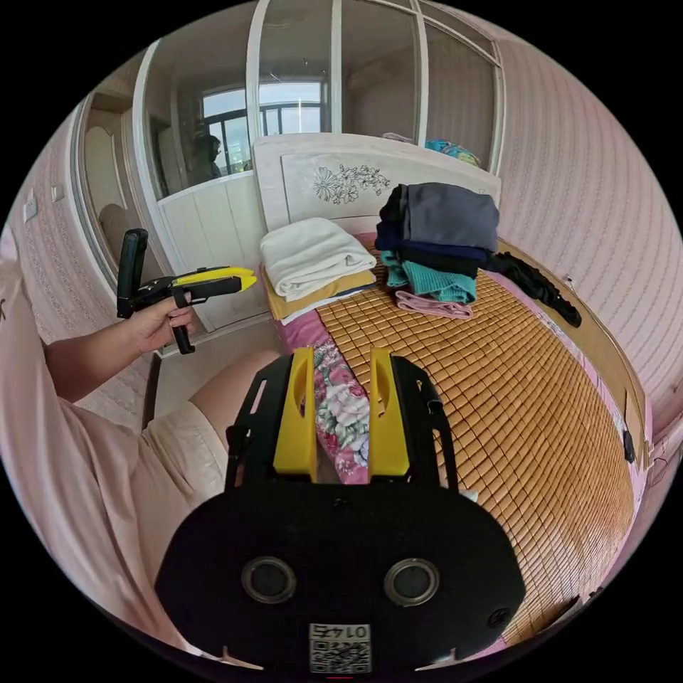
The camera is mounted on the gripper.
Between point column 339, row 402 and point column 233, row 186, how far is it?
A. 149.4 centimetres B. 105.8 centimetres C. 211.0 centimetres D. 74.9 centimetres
B.
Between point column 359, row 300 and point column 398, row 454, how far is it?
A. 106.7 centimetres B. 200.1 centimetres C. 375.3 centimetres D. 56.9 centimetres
D.
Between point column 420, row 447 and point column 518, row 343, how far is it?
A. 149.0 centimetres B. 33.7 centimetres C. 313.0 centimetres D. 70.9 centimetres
D.
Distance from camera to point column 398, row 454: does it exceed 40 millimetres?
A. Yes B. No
A.
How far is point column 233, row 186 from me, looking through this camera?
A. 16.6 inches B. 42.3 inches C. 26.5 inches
C.
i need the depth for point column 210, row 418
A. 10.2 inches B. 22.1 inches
A.
